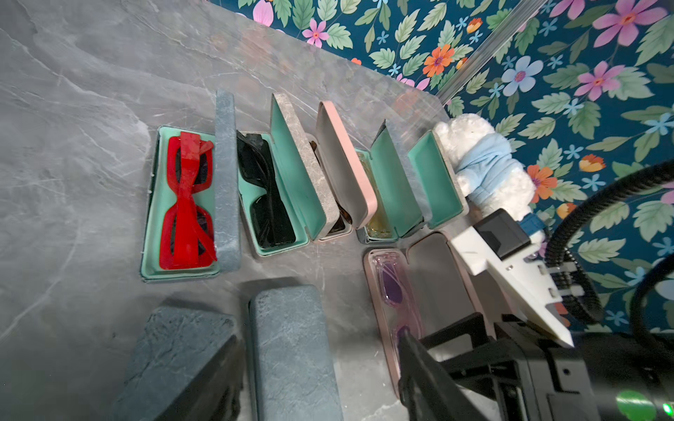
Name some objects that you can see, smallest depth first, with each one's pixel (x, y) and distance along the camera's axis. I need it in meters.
red sunglasses: [187, 240], 0.216 m
black sunglasses: [272, 227], 0.267 m
pink glasses case: [351, 187], 0.292 m
pink sunglasses: [395, 288], 0.310 m
white plush toy: [483, 165], 0.464 m

